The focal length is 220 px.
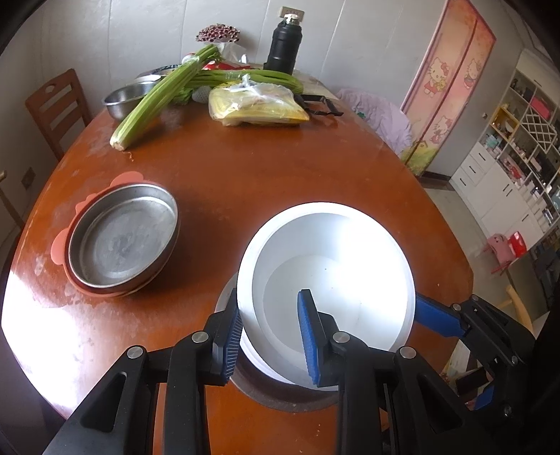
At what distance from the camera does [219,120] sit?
40.6 cm

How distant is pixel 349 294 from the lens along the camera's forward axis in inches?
5.93

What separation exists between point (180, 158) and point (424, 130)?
211.7cm

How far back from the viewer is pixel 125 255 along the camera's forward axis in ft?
0.614

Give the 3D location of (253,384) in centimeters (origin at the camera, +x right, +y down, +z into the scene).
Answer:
(-1.9, 11.5, 13.1)

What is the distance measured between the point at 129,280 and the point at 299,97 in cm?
64.1

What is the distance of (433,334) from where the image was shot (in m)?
0.234

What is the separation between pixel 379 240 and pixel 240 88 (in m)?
0.462

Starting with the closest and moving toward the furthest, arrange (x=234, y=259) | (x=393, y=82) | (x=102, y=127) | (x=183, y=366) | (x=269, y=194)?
1. (x=183, y=366)
2. (x=234, y=259)
3. (x=269, y=194)
4. (x=102, y=127)
5. (x=393, y=82)

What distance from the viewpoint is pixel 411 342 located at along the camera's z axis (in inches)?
8.79

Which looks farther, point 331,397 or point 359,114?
point 359,114

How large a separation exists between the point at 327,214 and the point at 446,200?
2.826 m

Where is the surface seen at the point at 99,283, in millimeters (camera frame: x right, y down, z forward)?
(-176, 53, 157)

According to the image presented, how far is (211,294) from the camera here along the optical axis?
21.2 cm

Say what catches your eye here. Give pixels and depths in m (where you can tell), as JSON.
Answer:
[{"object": "steel pan", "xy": [124, 236], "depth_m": 0.200}, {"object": "black flask", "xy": [283, 47]}, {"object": "white bowl", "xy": [332, 272], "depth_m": 0.157}, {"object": "pink mat", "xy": [61, 243]}, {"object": "yellow packet", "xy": [257, 107], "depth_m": 0.410}]

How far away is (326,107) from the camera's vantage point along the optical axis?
651 mm

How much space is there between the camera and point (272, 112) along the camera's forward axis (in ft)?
1.382

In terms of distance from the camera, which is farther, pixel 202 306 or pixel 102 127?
pixel 102 127
